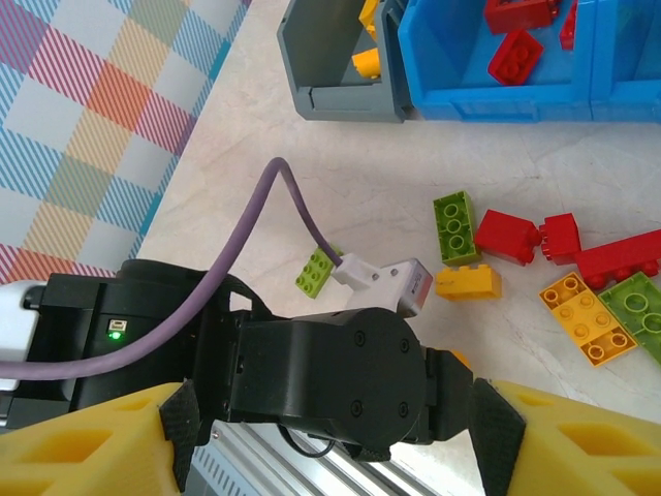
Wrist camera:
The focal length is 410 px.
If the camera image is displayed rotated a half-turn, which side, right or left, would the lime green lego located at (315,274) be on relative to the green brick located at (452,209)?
right
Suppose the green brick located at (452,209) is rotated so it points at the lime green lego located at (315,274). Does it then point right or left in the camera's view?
left
